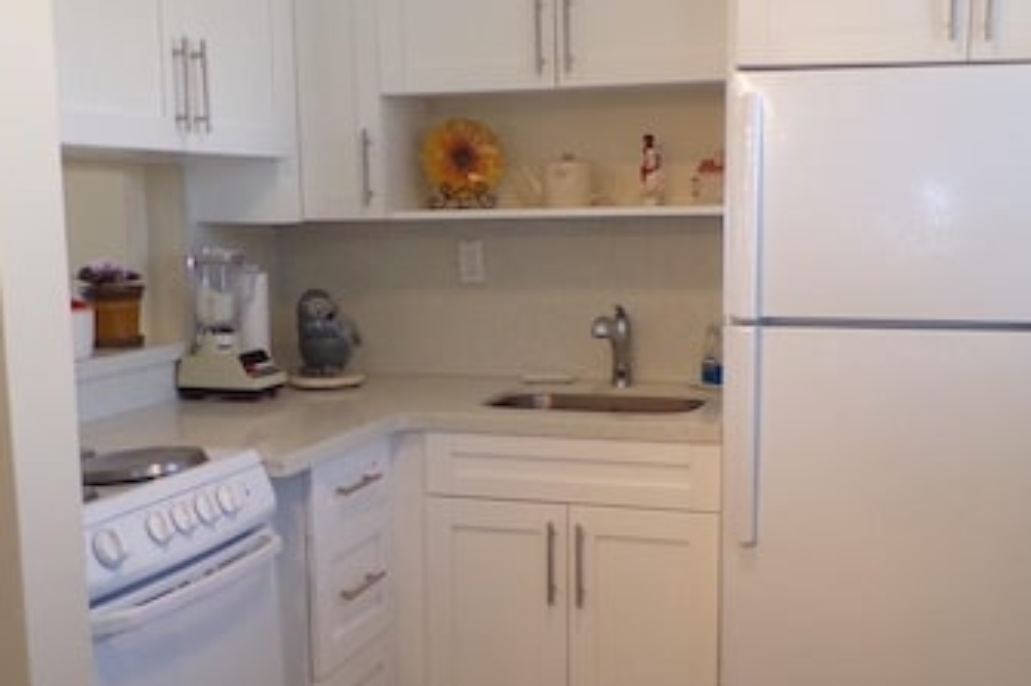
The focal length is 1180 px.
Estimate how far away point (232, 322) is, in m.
2.920
